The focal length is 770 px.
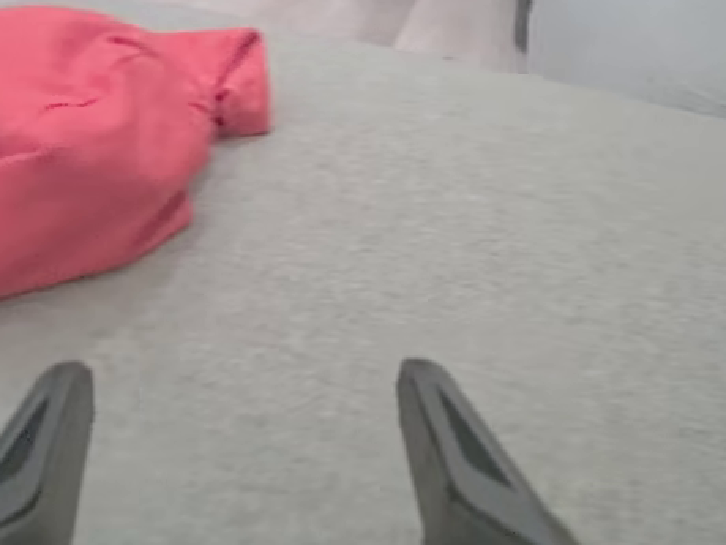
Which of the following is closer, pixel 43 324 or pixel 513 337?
pixel 43 324

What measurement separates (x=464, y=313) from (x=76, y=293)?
0.111 meters

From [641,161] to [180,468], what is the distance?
0.812 ft

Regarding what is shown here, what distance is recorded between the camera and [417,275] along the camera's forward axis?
0.240m

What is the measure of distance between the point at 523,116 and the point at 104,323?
0.761ft

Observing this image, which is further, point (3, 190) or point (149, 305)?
point (149, 305)

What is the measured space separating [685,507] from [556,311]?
0.224 ft

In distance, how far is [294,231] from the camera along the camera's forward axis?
0.249 metres

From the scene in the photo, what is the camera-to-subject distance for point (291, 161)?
11.26 inches

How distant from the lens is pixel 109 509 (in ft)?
0.516

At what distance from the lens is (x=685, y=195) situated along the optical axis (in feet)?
1.049

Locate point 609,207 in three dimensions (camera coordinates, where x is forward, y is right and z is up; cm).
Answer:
(29.8, 8.8, 2.3)

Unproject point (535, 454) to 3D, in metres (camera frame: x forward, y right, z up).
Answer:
(0.192, 0.041, -0.044)

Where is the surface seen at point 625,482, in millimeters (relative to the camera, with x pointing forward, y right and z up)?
(190, 61, -50)

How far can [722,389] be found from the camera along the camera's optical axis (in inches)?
8.78

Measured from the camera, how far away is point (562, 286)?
0.249 metres

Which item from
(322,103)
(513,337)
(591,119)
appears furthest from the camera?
(591,119)

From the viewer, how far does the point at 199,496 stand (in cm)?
16.4

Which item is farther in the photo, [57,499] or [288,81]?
[288,81]

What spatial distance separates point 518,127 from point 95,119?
0.209m

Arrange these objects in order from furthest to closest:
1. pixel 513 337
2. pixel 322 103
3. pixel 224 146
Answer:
pixel 322 103 → pixel 224 146 → pixel 513 337

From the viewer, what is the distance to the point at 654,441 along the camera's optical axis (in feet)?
0.663

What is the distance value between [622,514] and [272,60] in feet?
0.892
